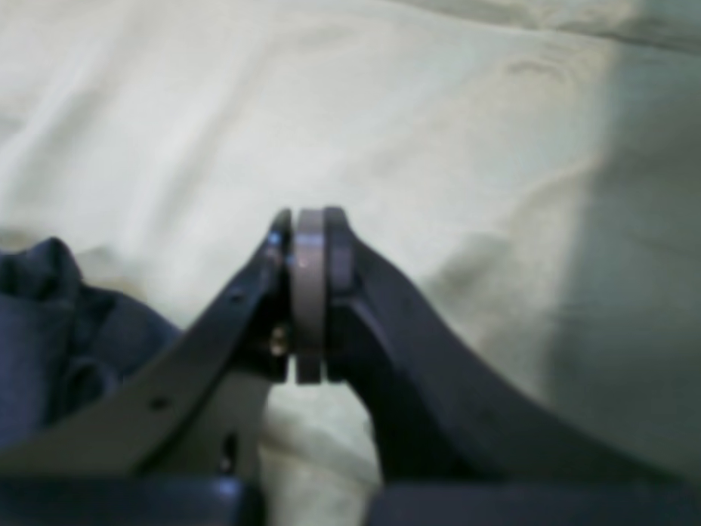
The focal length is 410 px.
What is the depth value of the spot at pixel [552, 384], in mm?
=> Approximately 182 mm.
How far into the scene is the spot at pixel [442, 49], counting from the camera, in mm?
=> Close to 219 mm.
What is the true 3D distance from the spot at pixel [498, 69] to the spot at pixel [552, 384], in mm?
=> My estimate is 154 mm.
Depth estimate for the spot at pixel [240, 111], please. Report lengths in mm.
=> Approximately 213 mm.
